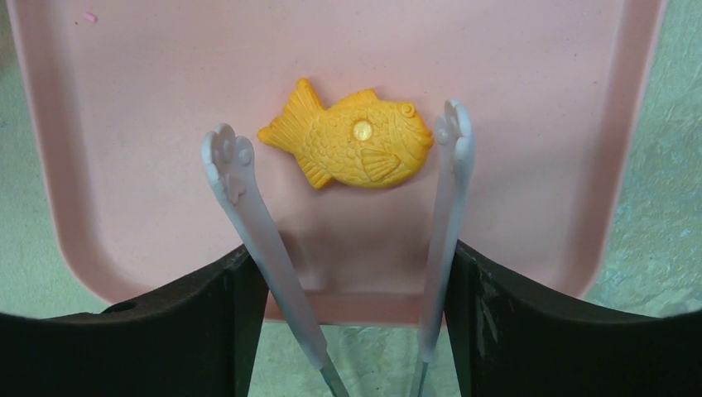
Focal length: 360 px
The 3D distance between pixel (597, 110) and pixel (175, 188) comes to 17.2 centimeters.
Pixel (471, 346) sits 10.5 centimeters from the camera.
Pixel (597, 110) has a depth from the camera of 13.9 centimeters.
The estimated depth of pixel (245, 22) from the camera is 13.1 centimeters.
